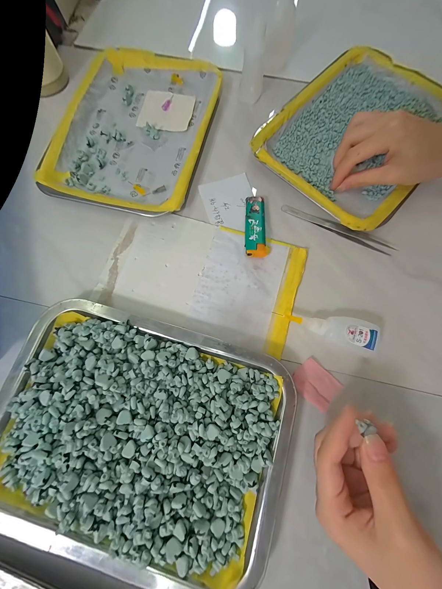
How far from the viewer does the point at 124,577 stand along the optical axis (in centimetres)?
17.0

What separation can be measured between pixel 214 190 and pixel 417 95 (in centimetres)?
31.6

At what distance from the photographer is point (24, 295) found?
0.252 meters

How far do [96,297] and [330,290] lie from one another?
26.1 centimetres

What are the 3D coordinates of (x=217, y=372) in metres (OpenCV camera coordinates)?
(-0.003, 0.074, 0.210)

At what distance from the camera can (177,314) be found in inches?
9.40

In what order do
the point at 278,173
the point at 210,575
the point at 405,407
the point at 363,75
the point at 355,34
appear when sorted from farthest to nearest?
the point at 355,34 > the point at 363,75 > the point at 278,173 > the point at 405,407 > the point at 210,575

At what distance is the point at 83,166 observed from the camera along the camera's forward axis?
11.23 inches

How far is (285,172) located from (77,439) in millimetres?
335

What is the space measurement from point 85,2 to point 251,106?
398mm

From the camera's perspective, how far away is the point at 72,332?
0.215 meters

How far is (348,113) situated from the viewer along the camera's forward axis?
11.89 inches

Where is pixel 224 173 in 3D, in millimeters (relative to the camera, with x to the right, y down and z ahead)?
(4, -160, 293)

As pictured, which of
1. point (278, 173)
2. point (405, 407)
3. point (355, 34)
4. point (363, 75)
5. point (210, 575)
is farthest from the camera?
point (355, 34)

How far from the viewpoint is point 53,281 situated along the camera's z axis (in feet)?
0.844

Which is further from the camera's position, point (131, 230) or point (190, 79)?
point (190, 79)

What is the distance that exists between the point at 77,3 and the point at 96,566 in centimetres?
78.7

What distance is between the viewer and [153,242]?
10.33 inches

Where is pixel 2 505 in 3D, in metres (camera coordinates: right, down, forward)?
(-0.185, 0.178, 0.187)

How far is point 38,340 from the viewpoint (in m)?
0.217

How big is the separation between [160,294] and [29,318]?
0.146m

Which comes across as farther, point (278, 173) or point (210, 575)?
point (278, 173)

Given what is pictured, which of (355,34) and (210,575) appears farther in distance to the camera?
(355,34)
